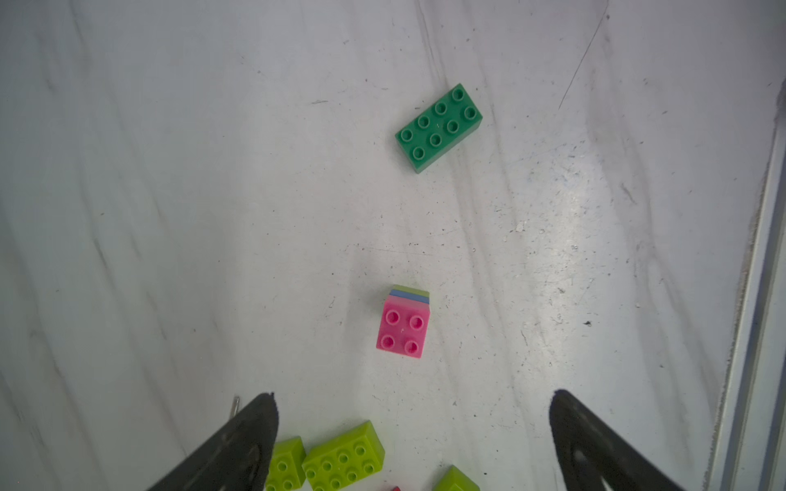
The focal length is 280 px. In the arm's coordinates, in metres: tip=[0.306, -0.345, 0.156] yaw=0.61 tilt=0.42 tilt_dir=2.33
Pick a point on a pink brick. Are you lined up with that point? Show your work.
Pink brick: pixel (405, 314)
Going straight down, the gripper lands at: (414, 323)
Gap right in the image ≈ -0.006 m
Gap up in the image ≈ 0.005 m
Image right, in the arm's axes = (cos(yaw), sin(yaw)) = (cos(0.61), sin(0.61)) = (0.820, 0.573)
Image up, in the arm's axes = (-sin(yaw), cos(yaw)) = (-0.573, 0.820)
Move = gap right · image right + gap up · image up = -0.006 · (0.820, 0.573) + 0.005 · (-0.573, 0.820) = (-0.008, 0.001) m
Target = tip + move = (0.306, -0.345) + (-0.008, 0.001) = (0.298, -0.344) m
Distance to move = √((-0.008)² + 0.001²) = 0.008 m
Lined up (within 0.02 m)? 0.008 < 0.02, so yes
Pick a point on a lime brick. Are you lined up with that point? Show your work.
Lime brick: pixel (350, 457)
Going straight down, the gripper lands at: (414, 323)
Gap right in the image ≈ -0.055 m
Gap up in the image ≈ -0.119 m
Image right, in the arm's axes = (cos(yaw), sin(yaw)) = (cos(0.61), sin(0.61)) = (0.820, 0.573)
Image up, in the arm's axes = (-sin(yaw), cos(yaw)) = (-0.573, 0.820)
Move = gap right · image right + gap up · image up = -0.055 · (0.820, 0.573) + (-0.119) · (-0.573, 0.820) = (0.023, -0.129) m
Target = tip + move = (0.306, -0.345) + (0.023, -0.129) = (0.329, -0.474) m
Distance to move = √(0.023² + (-0.129)²) = 0.131 m
Lined up (within 0.02 m)? 0.131 ≥ 0.02, so no
